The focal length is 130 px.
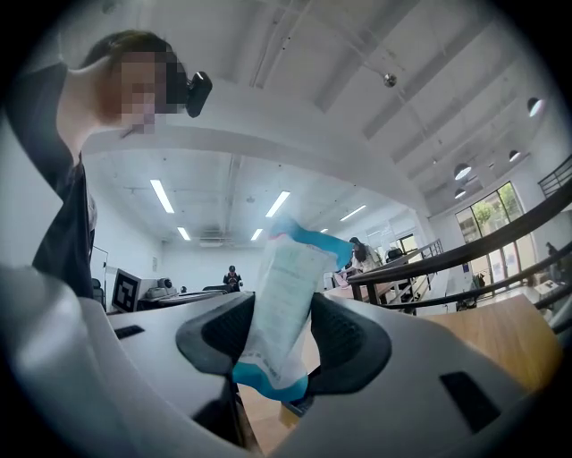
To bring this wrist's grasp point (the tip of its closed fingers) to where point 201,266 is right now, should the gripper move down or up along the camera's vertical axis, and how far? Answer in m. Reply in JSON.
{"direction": "down", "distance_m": 1.699}

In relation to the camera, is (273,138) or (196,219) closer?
(273,138)

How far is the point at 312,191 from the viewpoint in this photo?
465.0cm

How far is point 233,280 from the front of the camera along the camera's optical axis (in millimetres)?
3721

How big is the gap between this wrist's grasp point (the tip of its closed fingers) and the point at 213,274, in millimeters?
6694

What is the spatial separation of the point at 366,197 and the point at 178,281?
888.7 centimetres

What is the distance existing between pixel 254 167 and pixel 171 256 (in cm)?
555.7

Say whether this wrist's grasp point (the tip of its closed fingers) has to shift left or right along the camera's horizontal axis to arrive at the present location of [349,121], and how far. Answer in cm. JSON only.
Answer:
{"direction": "right", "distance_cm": 140.9}

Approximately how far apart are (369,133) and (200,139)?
354.4cm

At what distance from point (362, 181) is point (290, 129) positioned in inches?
51.00

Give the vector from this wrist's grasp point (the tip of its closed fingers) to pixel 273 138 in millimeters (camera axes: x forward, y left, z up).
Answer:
(986, 95, 861)

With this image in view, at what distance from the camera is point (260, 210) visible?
15.948 ft

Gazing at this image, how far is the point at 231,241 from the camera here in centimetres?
607.0

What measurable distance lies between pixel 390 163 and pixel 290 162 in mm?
4059

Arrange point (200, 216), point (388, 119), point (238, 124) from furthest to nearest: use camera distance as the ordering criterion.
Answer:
point (200, 216) → point (388, 119) → point (238, 124)

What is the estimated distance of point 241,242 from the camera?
6.321 m

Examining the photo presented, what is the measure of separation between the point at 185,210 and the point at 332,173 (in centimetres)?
444.9

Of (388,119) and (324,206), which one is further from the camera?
(324,206)

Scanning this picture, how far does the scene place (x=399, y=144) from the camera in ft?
9.303

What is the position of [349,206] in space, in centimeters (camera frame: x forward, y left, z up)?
(576.5, -293.3, 97.4)

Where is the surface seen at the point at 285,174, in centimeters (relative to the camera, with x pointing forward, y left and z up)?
(363.0, -0.8, 147.2)

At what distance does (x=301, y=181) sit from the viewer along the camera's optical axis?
4021 millimetres

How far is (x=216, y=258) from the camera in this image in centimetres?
589.1

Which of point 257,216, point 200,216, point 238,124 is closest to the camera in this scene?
point 238,124

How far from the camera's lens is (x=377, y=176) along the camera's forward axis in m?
2.033

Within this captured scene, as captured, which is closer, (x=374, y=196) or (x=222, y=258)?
(x=374, y=196)

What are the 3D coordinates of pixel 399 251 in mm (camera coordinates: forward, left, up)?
(2620, -2714, -573)
